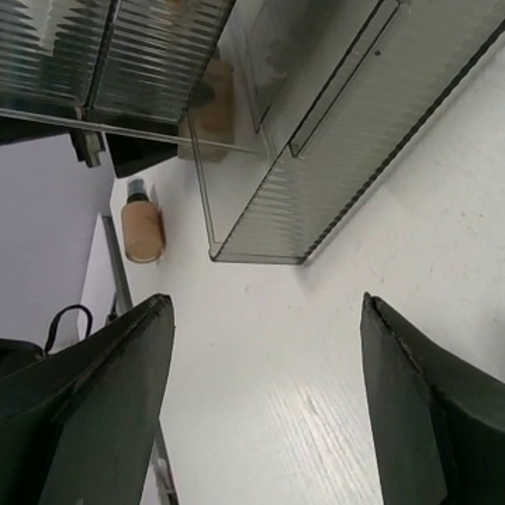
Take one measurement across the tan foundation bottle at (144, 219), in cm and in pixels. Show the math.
Physical size ≈ 3.6 cm
Opposite edges: (123, 222), (161, 218)
Size in the image = √((161 − 123)² + (222 − 218)²) = 38 px
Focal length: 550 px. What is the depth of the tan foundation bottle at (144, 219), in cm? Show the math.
Distance = focal length × physical size ÷ size in the image = 550 × 3.6 ÷ 38 = 52.1 cm
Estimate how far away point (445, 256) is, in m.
0.206
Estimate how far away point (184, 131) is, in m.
0.314
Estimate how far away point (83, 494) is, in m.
0.085
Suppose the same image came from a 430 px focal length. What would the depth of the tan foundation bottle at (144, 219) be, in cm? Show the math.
Distance = focal length × physical size ÷ size in the image = 430 × 3.6 ÷ 38 = 40.7 cm
